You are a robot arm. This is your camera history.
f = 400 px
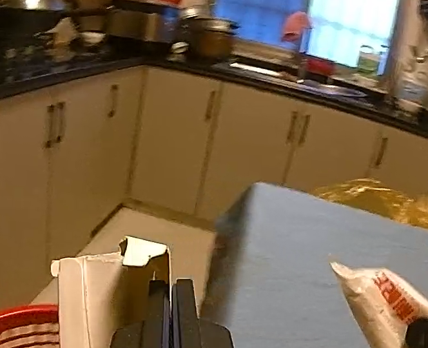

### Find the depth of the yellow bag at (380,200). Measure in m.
1.19 meters.

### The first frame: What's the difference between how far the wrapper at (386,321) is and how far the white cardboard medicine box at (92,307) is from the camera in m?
0.06 meters.

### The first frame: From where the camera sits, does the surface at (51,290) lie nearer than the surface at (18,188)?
No.

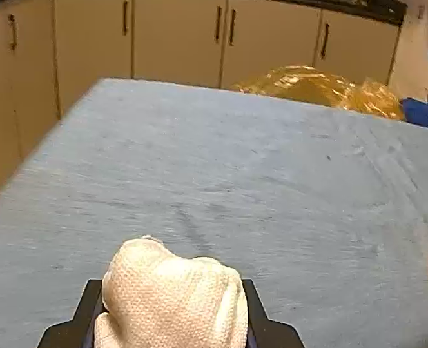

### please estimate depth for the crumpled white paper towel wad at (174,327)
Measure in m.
0.08 meters.

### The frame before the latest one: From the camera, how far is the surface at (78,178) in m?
1.36 meters.

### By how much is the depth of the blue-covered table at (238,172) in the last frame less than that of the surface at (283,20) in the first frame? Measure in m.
1.89 meters.

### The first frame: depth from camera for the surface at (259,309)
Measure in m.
0.39 meters.

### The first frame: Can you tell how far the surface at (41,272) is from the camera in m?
1.24 meters.

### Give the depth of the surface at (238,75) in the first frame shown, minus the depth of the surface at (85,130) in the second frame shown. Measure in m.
1.32 meters.

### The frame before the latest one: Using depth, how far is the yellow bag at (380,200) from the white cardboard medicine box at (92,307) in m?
1.22 meters.

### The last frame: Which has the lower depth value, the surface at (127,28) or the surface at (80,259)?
The surface at (80,259).

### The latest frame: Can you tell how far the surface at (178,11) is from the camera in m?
1.46 meters.

